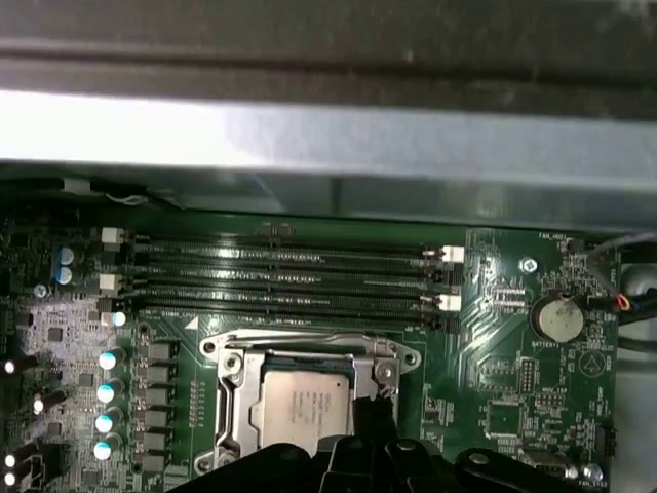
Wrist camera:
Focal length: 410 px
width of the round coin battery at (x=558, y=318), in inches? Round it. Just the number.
1
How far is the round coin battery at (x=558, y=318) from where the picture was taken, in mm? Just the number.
182
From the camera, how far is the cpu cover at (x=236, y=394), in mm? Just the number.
185
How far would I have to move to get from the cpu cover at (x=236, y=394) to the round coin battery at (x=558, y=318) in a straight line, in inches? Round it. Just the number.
6
